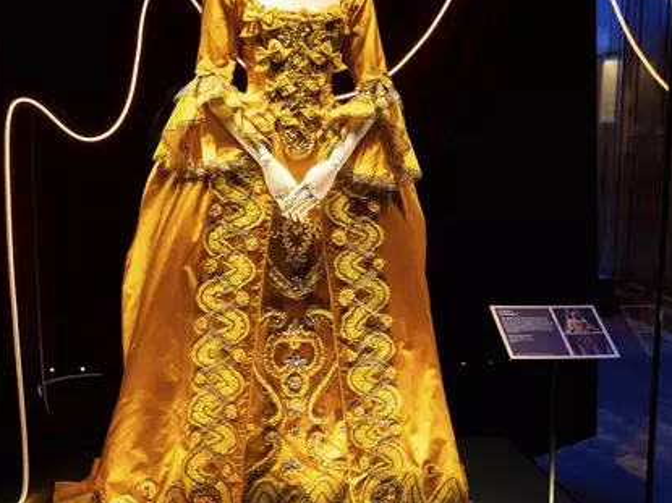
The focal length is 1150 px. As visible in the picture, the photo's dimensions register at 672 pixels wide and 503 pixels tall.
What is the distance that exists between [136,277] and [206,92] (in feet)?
1.66

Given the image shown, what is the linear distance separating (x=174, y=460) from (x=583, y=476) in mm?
1406

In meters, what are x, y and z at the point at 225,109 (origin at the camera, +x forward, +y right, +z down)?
(2.85, -0.27, -0.35)

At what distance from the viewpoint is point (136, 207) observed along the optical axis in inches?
141

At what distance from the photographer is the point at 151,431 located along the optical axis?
2921mm

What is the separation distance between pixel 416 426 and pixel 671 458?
1.27 metres

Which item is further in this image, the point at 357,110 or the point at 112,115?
the point at 112,115

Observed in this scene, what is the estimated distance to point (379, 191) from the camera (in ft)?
9.88

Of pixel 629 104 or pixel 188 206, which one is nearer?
pixel 188 206

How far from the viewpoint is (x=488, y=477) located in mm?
3380

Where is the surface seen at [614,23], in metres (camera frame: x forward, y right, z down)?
(3.39, 0.83, -0.68)

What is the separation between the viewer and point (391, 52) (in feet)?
11.7

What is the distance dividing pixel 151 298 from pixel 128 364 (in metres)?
0.18

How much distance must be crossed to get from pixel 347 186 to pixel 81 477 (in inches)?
46.8

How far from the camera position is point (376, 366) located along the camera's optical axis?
9.78 feet

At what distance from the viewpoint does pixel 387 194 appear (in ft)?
9.93

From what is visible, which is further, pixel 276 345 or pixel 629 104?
pixel 629 104

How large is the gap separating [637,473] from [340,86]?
1.56m

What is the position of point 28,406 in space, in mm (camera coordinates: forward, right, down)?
(3593, -941, 477)

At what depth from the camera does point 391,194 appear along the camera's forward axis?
303cm

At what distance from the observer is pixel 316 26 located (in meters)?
2.89
